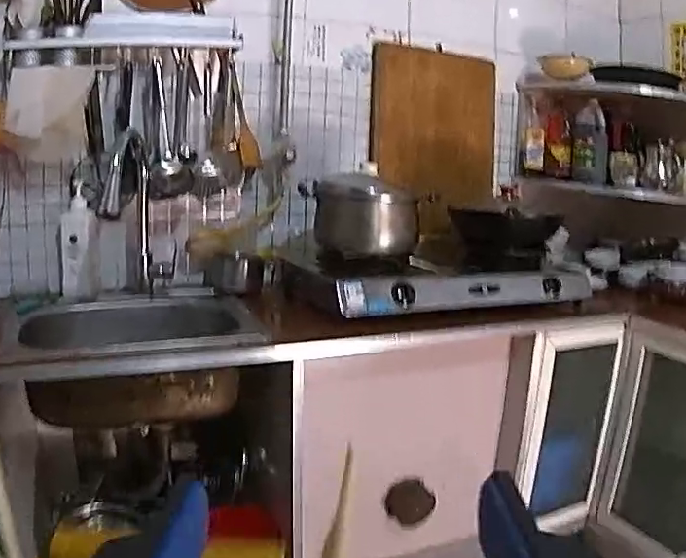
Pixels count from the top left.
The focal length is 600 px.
I'm trying to figure out how much farther back the point at <143, 448> is than the point at <290, 481>. Any idea, in m? Roughly is fine.
Answer: 0.3
Tell me whether the point at <73, 106> is closer to the camera than the point at <265, 262>. Write 1 for yes and 0 for no.
Answer: 1
Measure the straight-line distance from the point at <61, 196> to the point at <265, 262>. (in m) Roughly is fine.
Answer: 0.5
Depth estimate for the point at <61, 196>, please. (in m) Roughly is fine.
Answer: 1.4
distance camera the point at <69, 503>
(in m) Roughly is fine.
Answer: 1.3
Find the distance between the point at <181, 547> and the point at <290, 481>. (in m) Roughly is fine.
Answer: 1.1
Need depth of the point at <181, 547> from the camera. (in m) Roughly is fine.
Answer: 0.1
How far is the point at <143, 448> to the point at <73, 106>, in m? Roughly is fine.
Answer: 0.8
